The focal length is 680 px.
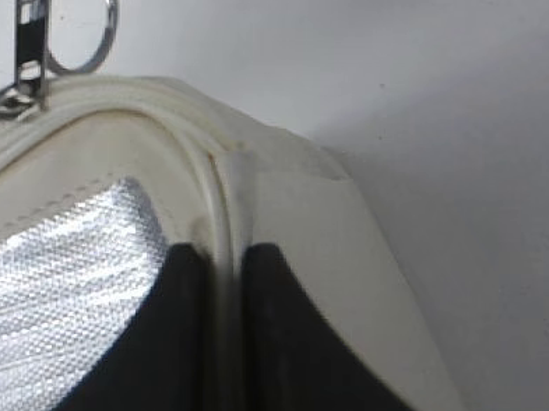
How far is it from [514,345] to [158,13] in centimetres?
16.9

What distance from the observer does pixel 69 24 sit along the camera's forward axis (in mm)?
273

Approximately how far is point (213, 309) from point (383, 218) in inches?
5.08

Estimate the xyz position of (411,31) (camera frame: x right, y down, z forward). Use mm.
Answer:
(44, -57, 223)

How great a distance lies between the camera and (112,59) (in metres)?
0.265

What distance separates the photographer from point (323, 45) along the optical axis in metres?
0.234

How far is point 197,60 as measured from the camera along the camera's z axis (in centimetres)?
25.2

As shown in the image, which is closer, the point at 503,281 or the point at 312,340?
the point at 312,340

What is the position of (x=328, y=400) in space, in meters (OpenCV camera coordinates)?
(0.006, 0.021, 0.076)

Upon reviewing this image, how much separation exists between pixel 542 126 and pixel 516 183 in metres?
0.019

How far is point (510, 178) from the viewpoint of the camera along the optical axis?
21.2cm

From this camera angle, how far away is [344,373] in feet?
0.268

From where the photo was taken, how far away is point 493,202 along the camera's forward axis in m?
0.214

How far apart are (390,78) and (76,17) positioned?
0.132 metres

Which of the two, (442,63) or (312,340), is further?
(442,63)

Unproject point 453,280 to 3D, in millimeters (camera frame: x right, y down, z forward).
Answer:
(56, 23, 221)

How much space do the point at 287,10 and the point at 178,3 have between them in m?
0.044

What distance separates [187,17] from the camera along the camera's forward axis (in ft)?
0.830

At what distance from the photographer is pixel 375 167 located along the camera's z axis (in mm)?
228

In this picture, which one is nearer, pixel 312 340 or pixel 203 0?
pixel 312 340

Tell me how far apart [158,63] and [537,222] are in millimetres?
144
